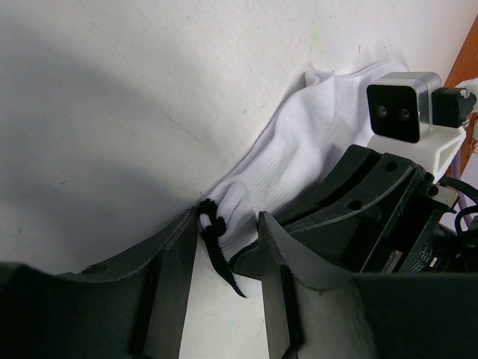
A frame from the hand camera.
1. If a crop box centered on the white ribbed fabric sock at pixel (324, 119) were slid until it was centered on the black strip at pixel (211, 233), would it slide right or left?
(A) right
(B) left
B
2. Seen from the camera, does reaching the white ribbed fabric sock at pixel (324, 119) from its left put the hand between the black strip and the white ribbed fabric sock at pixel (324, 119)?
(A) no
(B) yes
B
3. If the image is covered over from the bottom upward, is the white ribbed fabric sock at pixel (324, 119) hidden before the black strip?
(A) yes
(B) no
B
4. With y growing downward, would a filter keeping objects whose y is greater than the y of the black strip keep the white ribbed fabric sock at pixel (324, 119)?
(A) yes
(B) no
B
